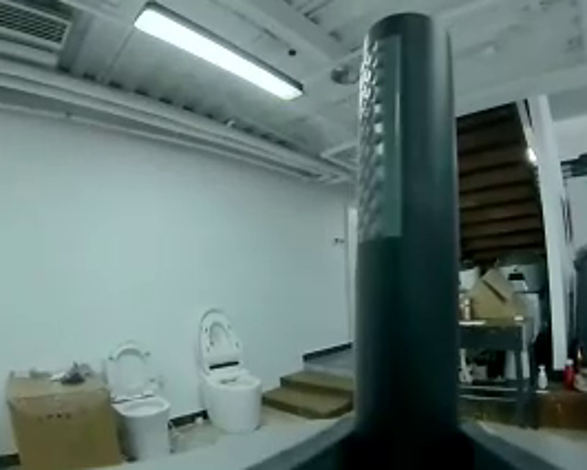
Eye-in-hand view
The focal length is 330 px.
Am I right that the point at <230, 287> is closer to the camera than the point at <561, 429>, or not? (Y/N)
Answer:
N
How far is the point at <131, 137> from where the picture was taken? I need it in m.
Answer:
2.94 m
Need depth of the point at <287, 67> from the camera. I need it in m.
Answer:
2.57 m
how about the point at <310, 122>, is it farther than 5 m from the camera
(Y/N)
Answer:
N
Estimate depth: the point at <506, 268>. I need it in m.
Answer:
2.82 m
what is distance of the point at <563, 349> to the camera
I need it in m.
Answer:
1.77 m
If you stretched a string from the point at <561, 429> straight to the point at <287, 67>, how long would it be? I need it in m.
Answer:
3.38 m
